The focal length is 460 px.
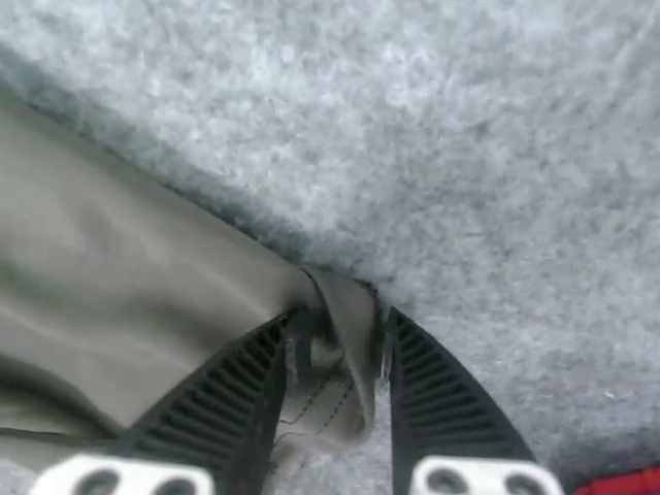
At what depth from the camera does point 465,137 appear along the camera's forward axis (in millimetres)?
108

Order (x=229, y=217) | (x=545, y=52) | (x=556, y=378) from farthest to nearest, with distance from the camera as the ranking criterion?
(x=556, y=378), (x=229, y=217), (x=545, y=52)

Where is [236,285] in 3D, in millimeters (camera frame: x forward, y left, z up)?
(123, 27, -10)

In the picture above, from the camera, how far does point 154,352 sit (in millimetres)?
133

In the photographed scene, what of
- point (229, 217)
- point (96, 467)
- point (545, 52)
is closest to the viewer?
point (96, 467)

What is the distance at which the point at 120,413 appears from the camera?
0.146 meters

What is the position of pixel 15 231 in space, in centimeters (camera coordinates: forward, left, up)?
(11.9, 8.3, 0.4)

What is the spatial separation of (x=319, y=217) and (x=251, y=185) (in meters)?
0.019

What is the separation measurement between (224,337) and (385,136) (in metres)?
0.071

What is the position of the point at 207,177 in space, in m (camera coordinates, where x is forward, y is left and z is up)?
(0.119, 0.034, 0.018)

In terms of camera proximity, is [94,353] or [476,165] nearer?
[476,165]

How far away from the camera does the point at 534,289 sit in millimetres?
127

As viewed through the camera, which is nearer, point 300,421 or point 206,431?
point 206,431

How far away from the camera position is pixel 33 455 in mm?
148

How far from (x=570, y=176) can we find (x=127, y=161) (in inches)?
4.26

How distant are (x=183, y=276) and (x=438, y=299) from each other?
70 millimetres

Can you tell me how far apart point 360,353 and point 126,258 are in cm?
6.6

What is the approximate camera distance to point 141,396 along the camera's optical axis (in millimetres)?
143

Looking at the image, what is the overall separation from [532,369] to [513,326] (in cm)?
1.8

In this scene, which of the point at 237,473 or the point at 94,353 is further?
the point at 94,353

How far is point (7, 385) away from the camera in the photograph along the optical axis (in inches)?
5.63

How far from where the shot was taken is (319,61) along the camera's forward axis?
103 millimetres

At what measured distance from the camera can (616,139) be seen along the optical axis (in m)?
0.106
